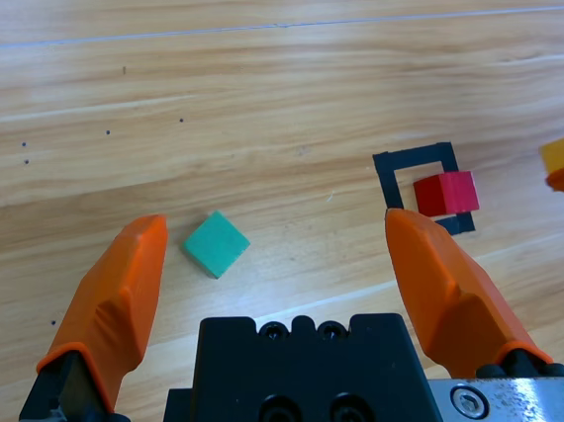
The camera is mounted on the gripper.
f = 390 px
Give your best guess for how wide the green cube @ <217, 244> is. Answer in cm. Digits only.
4.0
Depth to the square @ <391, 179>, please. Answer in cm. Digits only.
40.9
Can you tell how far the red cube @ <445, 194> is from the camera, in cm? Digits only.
37.7
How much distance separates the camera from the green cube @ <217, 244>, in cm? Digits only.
31.4
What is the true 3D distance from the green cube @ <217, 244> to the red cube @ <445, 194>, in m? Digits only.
0.229
